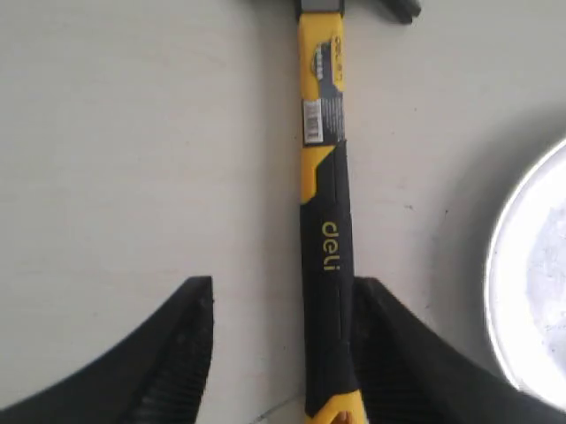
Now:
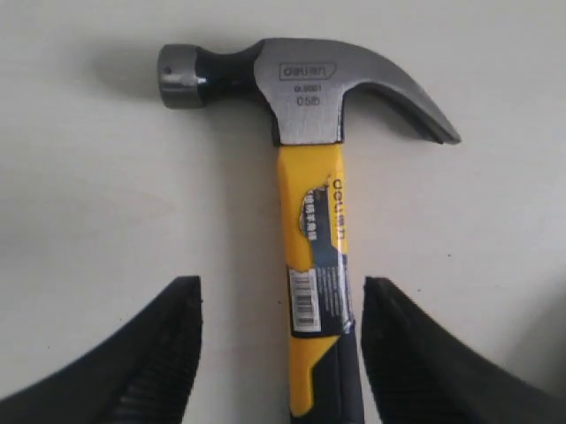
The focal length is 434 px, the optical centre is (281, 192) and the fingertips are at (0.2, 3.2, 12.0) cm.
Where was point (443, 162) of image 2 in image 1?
[414, 42]
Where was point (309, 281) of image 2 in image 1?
[316, 108]
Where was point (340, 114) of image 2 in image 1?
out of view
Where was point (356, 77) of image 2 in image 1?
out of view
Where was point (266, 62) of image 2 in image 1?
out of view
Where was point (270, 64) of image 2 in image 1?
out of view
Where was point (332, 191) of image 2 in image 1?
[334, 45]
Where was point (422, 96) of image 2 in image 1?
out of view
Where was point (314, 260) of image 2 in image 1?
[320, 94]
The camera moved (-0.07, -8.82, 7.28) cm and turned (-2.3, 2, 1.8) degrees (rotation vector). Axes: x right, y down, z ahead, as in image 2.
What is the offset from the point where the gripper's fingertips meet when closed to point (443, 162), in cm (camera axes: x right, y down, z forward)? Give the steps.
Same point in image 1: (414, 42)
Lens distortion: small
Without the rotation = (414, 42) rotated by (2.3, -2, -1.8) degrees = (394, 20)
Parallax in y = 20 - 162 = -142 px
Pixels from centre = 20 - 192 = -172 px
Depth = (focal length * move down - pixels from centre * move ahead) / parallax = (434 * (-8.82) - (-172) * 7.28) / (-142) = (-3827.88 - (-1252.16)) / (-142) = -2575.72 / (-142) = 18.1 cm
Right of the camera = (x - centre x) * depth / focal length = (443 - 281) * 18.1 / 434 = 6.8 cm
Down from the camera = (y - centre y) * depth / focal length = (162 - 192) * 18.1 / 434 = -1.3 cm
Offset = (right, down, depth) - fingertips = (6.8, -1.3, 18.1) - (0.2, 3.2, 12.0) = (6.6, -4.5, 6.1) cm
Between the fingers? no
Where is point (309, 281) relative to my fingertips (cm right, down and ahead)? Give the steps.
Same point in image 1: (316, 108)
Lens distortion: small
Without the rotation = (316, 108) rotated by (2.3, -2, -1.8) degrees = (298, 89)
Parallax in y = 89 - 281 = -192 px
Pixels from centre = 89 - 192 = -103 px
Depth = (focal length * move down - pixels from centre * move ahead) / parallax = (434 * (-8.82) - (-103) * 7.28) / (-192) = (-3827.88 - (-749.84)) / (-192) = -3078.04 / (-192) = 16.0 cm
Right of the camera = (x - centre x) * depth / focal length = (309 - 281) * 16.0 / 434 = 1.0 cm
Down from the camera = (y - centre y) * depth / focal length = (281 - 192) * 16.0 / 434 = 3.3 cm
Offset = (right, down, depth) - fingertips = (1.0, 3.3, 16.0) - (0.2, 3.2, 12.0) = (0.8, 0.1, 4.0) cm
Between the fingers? no
